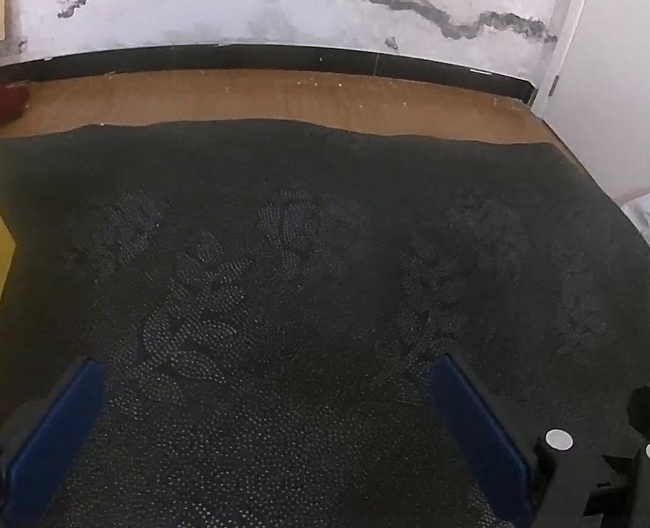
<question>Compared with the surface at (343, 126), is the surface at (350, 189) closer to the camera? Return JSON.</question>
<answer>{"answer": true}</answer>
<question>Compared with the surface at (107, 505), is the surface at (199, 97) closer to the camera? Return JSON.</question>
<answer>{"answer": false}</answer>
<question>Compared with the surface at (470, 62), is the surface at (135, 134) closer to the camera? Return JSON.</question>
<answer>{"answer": true}</answer>
